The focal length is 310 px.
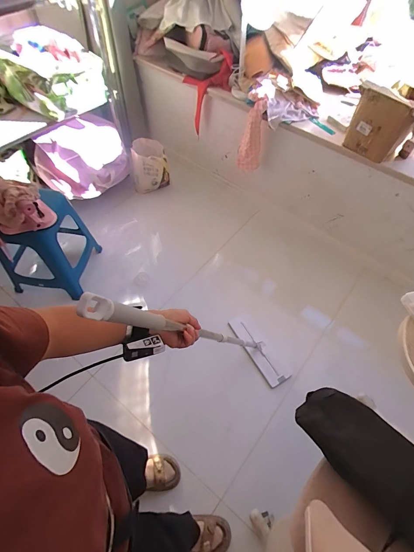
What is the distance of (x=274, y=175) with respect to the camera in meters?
1.90

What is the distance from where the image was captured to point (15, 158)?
5.206 feet

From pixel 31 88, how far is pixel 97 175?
501 mm

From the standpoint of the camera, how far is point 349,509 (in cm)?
78.5

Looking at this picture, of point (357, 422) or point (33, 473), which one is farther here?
point (357, 422)

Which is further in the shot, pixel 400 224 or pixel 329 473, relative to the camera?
pixel 400 224

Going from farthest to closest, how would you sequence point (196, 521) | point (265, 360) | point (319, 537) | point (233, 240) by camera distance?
point (233, 240) > point (265, 360) > point (196, 521) > point (319, 537)

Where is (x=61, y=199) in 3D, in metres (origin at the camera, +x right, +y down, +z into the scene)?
(-0.664, -0.347, 1.401)

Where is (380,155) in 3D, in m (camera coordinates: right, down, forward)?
(0.801, -0.557, 1.418)

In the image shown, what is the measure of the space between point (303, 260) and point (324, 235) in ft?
0.74

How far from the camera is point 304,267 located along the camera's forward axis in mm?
2111

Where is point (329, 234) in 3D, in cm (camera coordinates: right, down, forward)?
(76.3, -26.1, 192.3)

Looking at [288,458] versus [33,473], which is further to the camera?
[288,458]

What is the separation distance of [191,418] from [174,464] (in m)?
0.23

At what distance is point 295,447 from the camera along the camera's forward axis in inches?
51.48

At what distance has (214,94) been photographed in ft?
5.75

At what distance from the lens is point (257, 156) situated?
1.83 metres

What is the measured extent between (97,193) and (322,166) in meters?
1.31

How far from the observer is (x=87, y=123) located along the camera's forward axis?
173.9 cm

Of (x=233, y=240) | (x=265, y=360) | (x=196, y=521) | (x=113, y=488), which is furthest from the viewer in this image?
(x=233, y=240)

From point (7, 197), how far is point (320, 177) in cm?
151.4

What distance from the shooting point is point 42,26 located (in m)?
1.44

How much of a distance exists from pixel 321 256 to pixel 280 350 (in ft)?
2.59
